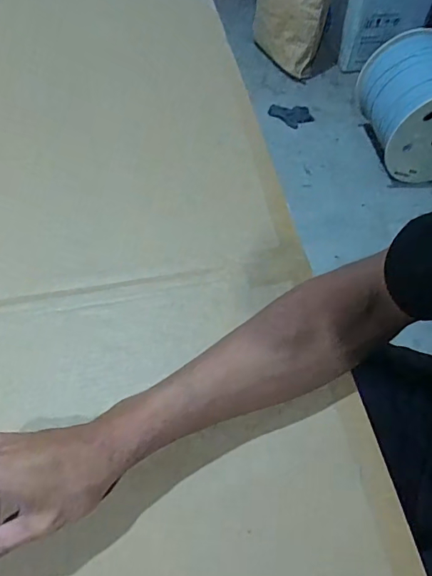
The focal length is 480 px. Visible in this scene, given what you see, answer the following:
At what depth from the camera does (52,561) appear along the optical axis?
34.4cm

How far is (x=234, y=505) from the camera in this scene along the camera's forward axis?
0.369 metres

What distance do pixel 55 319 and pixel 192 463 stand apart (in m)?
0.193

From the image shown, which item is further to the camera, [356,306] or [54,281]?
[54,281]

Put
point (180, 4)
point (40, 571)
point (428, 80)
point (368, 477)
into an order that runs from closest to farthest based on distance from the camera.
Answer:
1. point (40, 571)
2. point (368, 477)
3. point (180, 4)
4. point (428, 80)

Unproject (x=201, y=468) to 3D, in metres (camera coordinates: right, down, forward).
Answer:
(-0.012, 0.147, 0.383)

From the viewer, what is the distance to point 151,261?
497 millimetres

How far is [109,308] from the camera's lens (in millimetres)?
470

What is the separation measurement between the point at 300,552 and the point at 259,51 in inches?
71.56

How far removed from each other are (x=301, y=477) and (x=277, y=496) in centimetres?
2.5

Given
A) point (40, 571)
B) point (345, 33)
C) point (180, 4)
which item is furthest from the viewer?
point (345, 33)

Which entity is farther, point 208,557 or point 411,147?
point 411,147

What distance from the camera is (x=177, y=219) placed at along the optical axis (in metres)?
0.539

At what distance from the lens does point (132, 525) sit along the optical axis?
0.358 m

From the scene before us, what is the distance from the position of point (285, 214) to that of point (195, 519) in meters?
0.332

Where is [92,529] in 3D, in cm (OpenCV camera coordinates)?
(-9.2, 18.0, 35.3)

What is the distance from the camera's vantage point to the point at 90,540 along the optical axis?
0.351 m

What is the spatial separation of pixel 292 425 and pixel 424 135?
134.4 centimetres

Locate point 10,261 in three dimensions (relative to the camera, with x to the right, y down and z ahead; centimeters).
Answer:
(-20.9, -2.6, 49.8)

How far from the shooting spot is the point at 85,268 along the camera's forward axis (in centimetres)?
49.8

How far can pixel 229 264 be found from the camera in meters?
0.500

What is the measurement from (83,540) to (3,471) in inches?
3.53

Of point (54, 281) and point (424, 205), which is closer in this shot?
point (54, 281)
